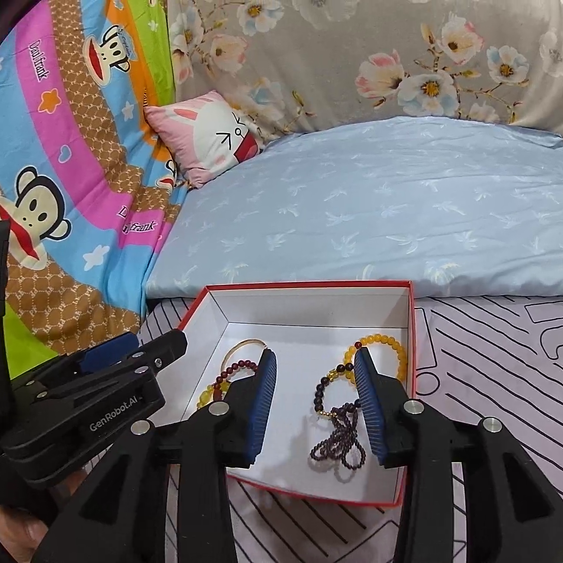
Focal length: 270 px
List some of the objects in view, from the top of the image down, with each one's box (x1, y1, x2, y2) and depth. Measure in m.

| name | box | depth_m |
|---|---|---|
| pink pillow | [145, 91, 259, 187] | 0.709 |
| white box | [152, 281, 415, 507] | 0.299 |
| dark brown bead bracelet | [310, 362, 366, 470] | 0.196 |

